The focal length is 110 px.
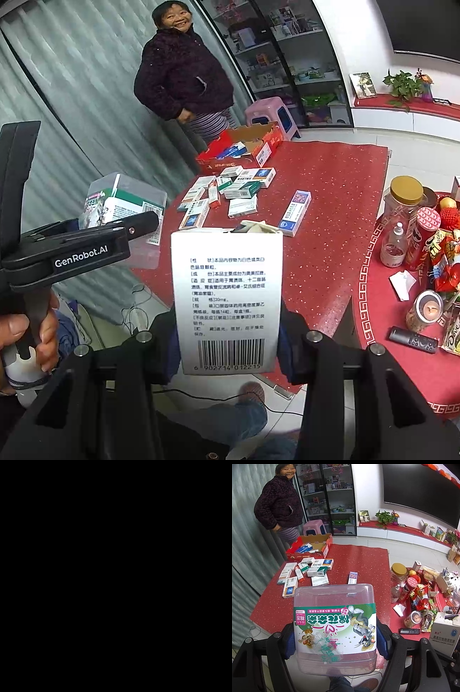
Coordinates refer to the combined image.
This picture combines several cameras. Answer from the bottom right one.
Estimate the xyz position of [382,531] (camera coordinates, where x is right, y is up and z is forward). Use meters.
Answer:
(0.667, 0.835, 1.738)

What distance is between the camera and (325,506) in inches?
62.93

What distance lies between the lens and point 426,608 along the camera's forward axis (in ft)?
1.62

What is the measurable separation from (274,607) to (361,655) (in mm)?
596

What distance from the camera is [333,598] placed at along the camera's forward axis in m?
0.08

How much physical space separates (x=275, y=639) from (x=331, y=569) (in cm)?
60.2

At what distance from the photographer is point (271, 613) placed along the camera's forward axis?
462 millimetres

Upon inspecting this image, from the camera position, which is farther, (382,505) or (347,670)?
(382,505)

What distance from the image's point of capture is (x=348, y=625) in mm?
71

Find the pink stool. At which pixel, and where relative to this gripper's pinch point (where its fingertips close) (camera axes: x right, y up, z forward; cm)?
[314,527], offset (-47.3, 86.5, 142.0)

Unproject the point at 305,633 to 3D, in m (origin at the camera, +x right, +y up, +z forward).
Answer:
(-0.030, -0.041, 0.069)

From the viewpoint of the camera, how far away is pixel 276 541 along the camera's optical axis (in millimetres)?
1176

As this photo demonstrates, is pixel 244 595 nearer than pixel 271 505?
No

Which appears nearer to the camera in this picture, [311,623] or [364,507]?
[311,623]

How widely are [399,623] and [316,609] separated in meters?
0.68

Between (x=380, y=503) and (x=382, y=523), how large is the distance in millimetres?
411

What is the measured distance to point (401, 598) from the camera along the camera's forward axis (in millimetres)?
646

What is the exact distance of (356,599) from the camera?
0.08m

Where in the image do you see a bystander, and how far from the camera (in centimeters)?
(280, 504), 58.0 centimeters
